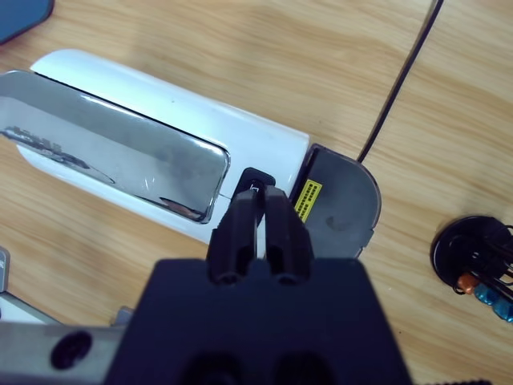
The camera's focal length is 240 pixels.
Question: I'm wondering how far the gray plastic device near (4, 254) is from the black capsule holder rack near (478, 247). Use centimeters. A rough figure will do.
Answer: 81 centimetres

